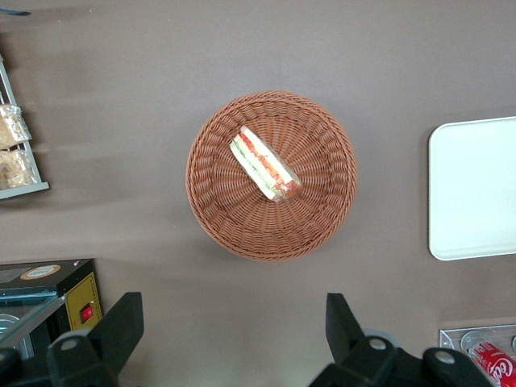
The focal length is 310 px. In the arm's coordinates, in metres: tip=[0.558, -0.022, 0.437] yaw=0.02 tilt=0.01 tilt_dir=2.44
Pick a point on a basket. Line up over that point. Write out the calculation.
Basket: pixel (217, 210)
Where the gripper would land: (254, 189)
Error right in the image ≈ -0.070 m
Error up in the image ≈ -0.036 m
Image right, in the arm's axes = (cos(yaw), sin(yaw)) = (cos(0.02), sin(0.02)) = (1.000, 0.020)
Image up, in the arm's axes = (-sin(yaw), cos(yaw)) = (-0.020, 1.000)
Move = error right × image right + error up × image up = -0.070 × (1.000, 0.020) + (-0.036) × (-0.020, 1.000) = (-0.069, -0.037) m
Goal = tip + move = (0.558, -0.022) + (-0.069, -0.037) = (0.489, -0.059) m
Length of the move = √((-0.069)² + (-0.037)²) = 0.078 m
Lined up before moving (within 0.02 m)? 0.078 ≥ 0.02, so no
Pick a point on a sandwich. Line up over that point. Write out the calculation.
Sandwich: pixel (264, 164)
Where the gripper would land: (254, 189)
Error right in the image ≈ 0.018 m
Error up in the image ≈ 0.051 m
Image right, in the arm's axes = (cos(yaw), sin(yaw)) = (cos(0.02), sin(0.02)) = (1.000, 0.020)
Image up, in the arm's axes = (-sin(yaw), cos(yaw)) = (-0.020, 1.000)
Move = error right × image right + error up × image up = 0.018 × (1.000, 0.020) + 0.051 × (-0.020, 1.000) = (0.017, 0.051) m
Goal = tip + move = (0.558, -0.022) + (0.017, 0.051) = (0.575, 0.029) m
Length of the move = √(0.017² + 0.051²) = 0.054 m
Lined up before moving (within 0.02 m)? 0.054 ≥ 0.02, so no
